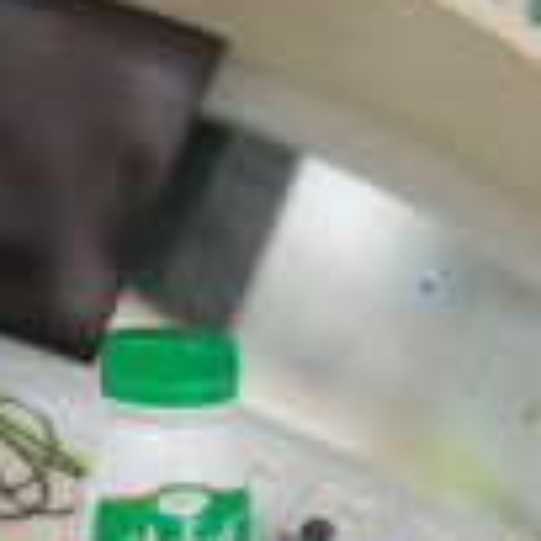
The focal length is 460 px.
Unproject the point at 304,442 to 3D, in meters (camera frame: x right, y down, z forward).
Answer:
(0.042, 0.181, 0.475)

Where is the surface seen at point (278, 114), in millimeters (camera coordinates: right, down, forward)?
(14, -157, 449)

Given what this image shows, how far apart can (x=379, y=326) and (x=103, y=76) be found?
35.2cm

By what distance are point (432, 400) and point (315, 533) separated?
191 millimetres

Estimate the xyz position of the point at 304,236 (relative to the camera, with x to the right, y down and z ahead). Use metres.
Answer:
(0.035, -0.035, 0.465)

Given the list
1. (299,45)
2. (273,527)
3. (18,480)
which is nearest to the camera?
(299,45)

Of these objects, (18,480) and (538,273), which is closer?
(18,480)

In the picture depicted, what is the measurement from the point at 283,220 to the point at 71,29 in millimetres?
270

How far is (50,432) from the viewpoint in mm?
450

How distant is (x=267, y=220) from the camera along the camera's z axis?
0.465 meters

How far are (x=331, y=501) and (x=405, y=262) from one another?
0.849 ft

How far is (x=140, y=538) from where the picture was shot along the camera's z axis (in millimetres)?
86

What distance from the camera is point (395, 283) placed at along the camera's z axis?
0.467 meters

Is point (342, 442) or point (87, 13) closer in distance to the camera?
point (87, 13)

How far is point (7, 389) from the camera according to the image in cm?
45.5

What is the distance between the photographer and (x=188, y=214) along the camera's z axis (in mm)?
466

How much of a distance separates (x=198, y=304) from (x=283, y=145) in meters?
0.185

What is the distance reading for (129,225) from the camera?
1.259ft

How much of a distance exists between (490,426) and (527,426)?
58 millimetres

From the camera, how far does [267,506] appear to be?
454 millimetres

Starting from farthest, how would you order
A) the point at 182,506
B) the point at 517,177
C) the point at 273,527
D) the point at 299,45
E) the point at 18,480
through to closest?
the point at 273,527 > the point at 18,480 > the point at 517,177 > the point at 299,45 > the point at 182,506

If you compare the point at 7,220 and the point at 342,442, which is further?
the point at 342,442

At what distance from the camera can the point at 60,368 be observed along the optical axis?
0.452 metres
